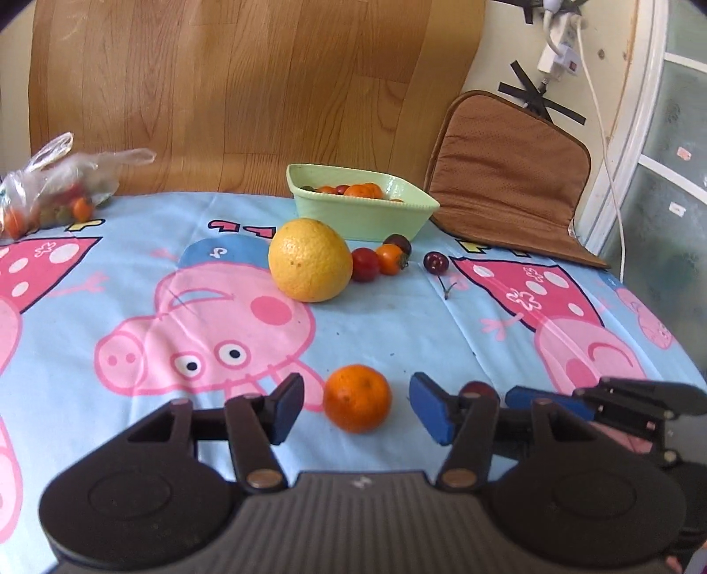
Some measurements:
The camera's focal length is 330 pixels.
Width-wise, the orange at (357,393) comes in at 1.4in.
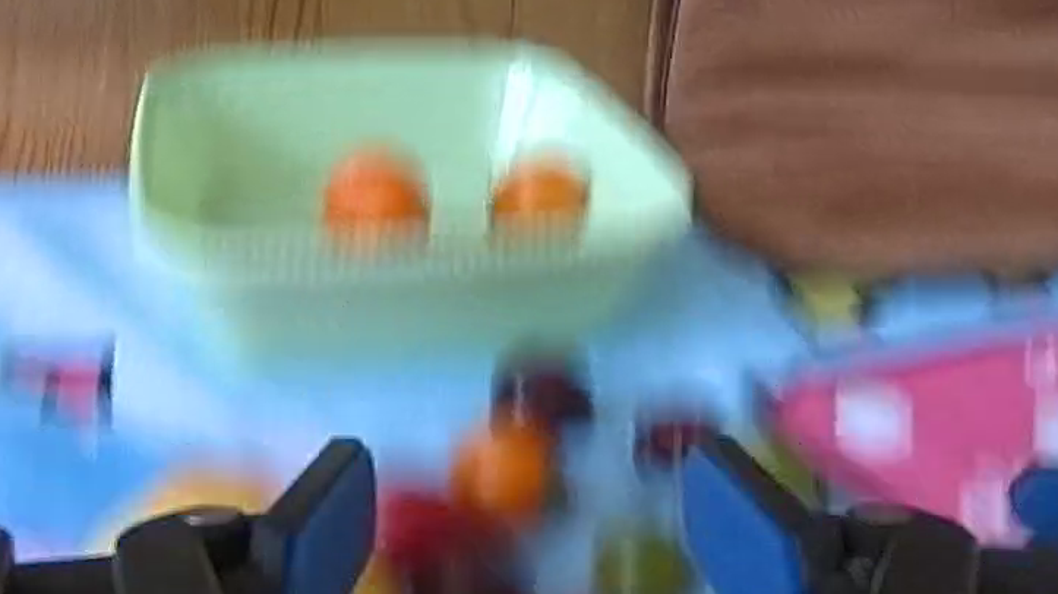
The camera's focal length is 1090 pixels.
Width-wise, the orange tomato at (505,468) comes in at 1.0in.
